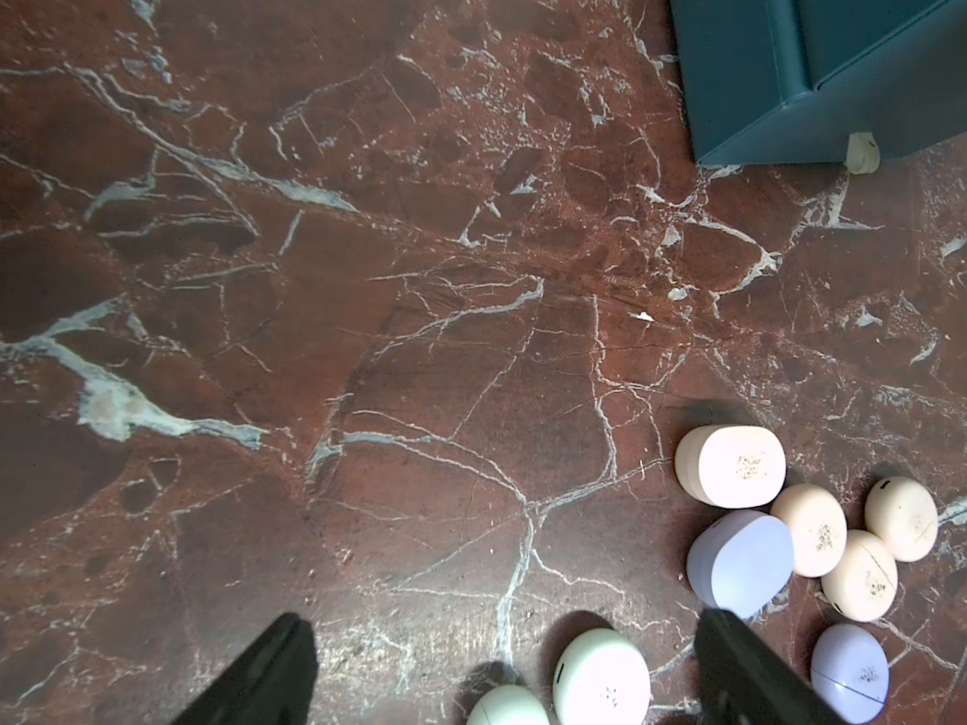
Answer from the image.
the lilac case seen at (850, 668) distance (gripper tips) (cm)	30
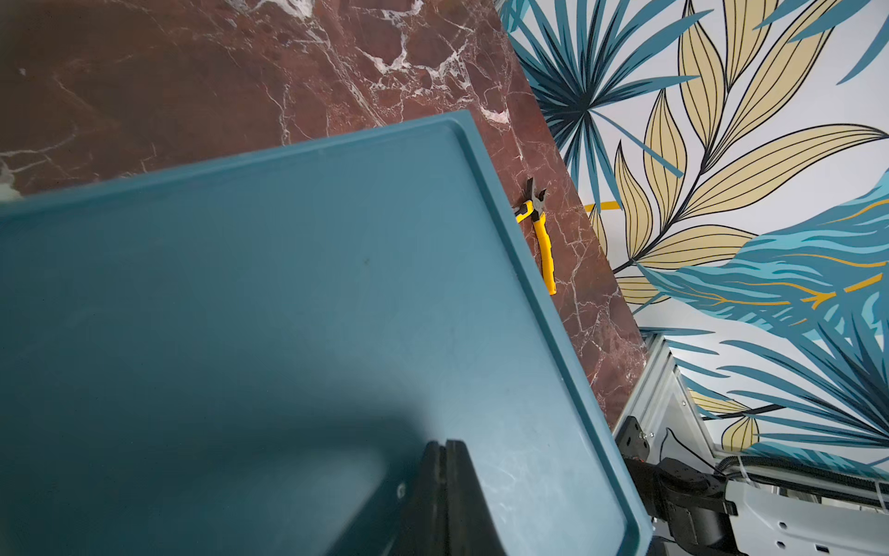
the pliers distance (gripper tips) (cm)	44
